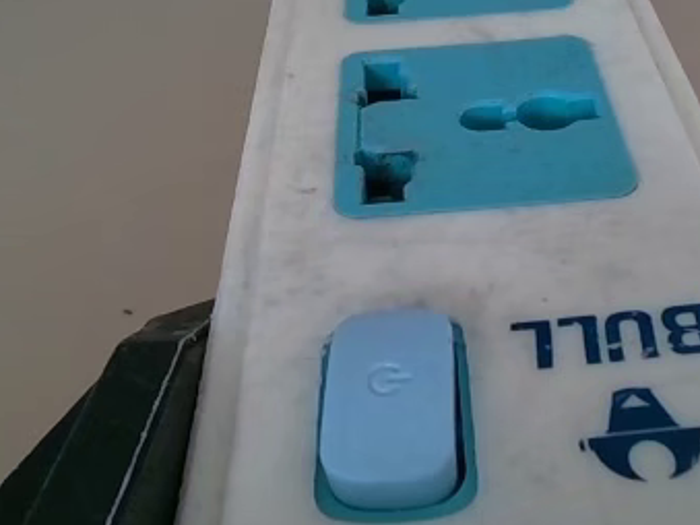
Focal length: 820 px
Query: Work out how far the power strip at pixel (500, 273) is from the camera's viewpoint.
Result: Roughly 8.0 cm
Query: What's the real length of the pale blue switch at pixel (389, 371), longest dimension?
Result: Roughly 1.7 cm
Query: the depth at the pale blue switch at pixel (389, 371)?
Result: Roughly 6.9 cm
